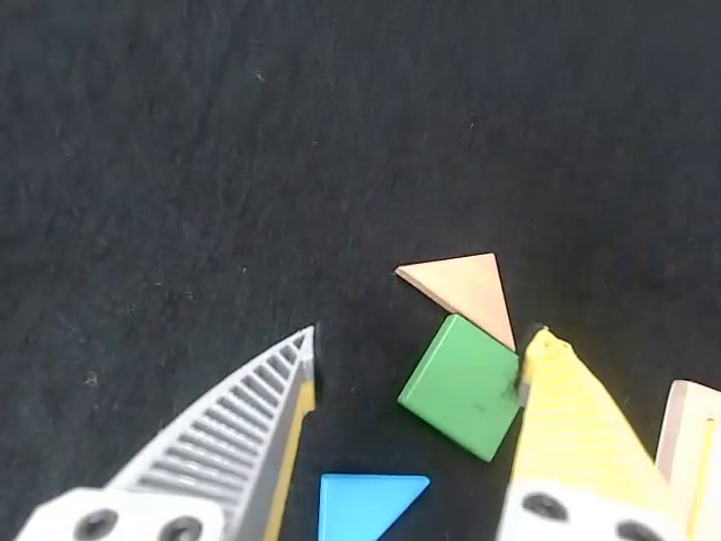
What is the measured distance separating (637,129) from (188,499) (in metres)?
0.20

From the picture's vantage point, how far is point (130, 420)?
0.16 meters

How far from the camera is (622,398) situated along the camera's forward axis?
0.598 feet

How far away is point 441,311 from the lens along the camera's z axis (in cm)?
17.7

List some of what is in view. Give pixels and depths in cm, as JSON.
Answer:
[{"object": "tabletop", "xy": [225, 136], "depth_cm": 17.7}, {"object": "green square", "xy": [463, 386], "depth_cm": 16.7}]

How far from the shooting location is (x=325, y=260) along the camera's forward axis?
0.573ft

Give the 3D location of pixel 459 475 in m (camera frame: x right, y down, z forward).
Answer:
(0.036, 0.069, 0.169)

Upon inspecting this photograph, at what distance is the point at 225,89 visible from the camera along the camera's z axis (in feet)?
0.59

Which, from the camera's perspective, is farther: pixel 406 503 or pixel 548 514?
pixel 406 503

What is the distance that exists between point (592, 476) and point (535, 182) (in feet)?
0.42

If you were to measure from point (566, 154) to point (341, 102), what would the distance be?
0.284ft

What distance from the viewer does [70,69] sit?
0.568 feet

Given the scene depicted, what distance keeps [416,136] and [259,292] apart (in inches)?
3.13

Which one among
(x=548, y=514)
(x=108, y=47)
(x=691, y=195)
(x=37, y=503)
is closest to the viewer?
(x=548, y=514)

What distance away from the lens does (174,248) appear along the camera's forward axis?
6.63 inches

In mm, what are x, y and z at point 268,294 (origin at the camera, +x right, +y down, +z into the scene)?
(-27, 10, 170)

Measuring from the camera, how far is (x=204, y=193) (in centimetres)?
17.3

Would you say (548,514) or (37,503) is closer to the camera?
(548,514)
